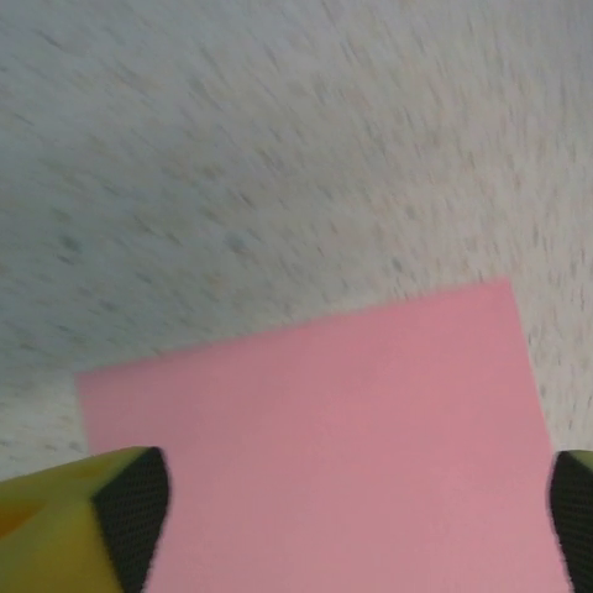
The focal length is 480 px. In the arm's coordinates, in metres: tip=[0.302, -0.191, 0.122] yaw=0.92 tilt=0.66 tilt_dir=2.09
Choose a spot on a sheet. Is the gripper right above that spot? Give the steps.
Sheet: at (325, 431)
Spot straight below the gripper: (281, 411)
Error right in the picture ≈ 0.019 m
Error up in the picture ≈ -0.009 m
Picture right, in the arm's axes = (cos(yaw), sin(yaw)) = (cos(0.92), sin(0.92)) = (0.606, 0.796)
Picture up, in the arm's axes = (-sin(yaw), cos(yaw)) = (-0.796, 0.606)
Move = error right × picture right + error up × picture up = 0.019 × (0.606, 0.796) + (-0.009) × (-0.796, 0.606) = (0.019, 0.010) m
New position = tip + move = (0.302, -0.191) + (0.019, 0.010) = (0.321, -0.181) m
Distance to move = √(0.019² + 0.010²) = 0.021 m
Lined up (within 0.02 m)? 0.021 ≥ 0.02, so no
